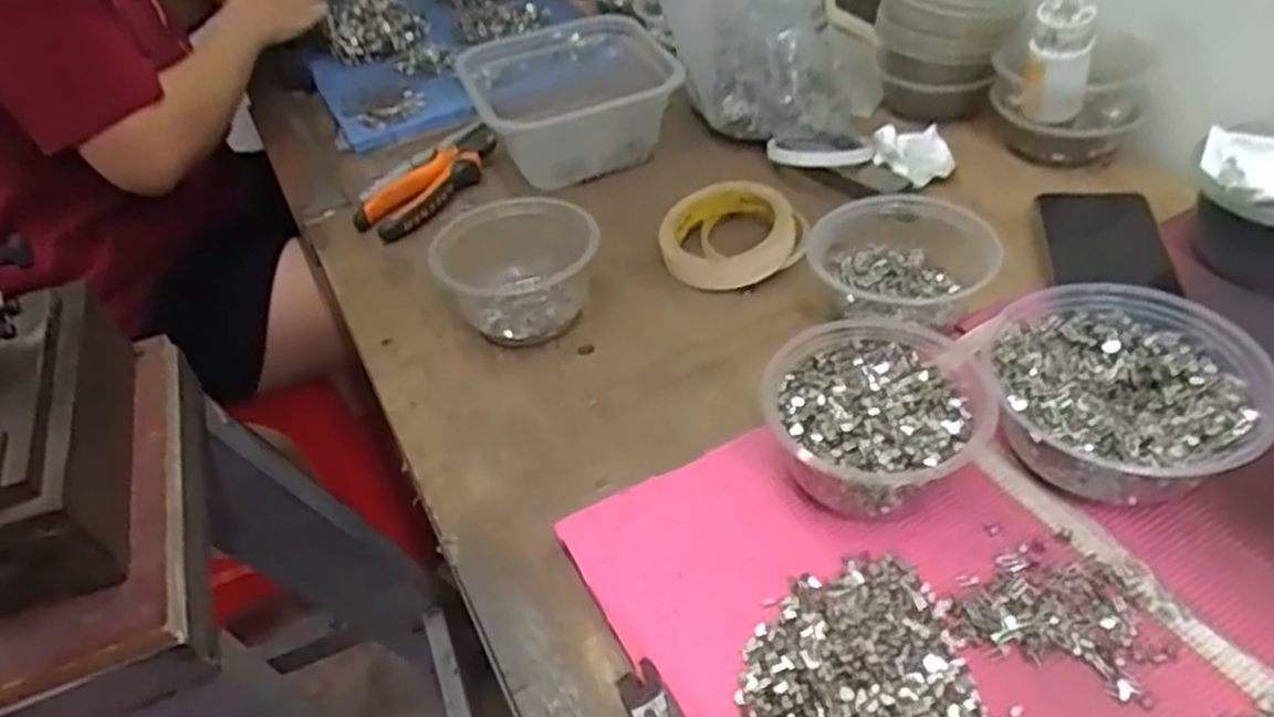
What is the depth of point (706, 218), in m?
0.648
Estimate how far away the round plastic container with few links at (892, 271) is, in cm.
57.6
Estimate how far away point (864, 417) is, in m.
0.451
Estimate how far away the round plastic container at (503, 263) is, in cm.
63.2
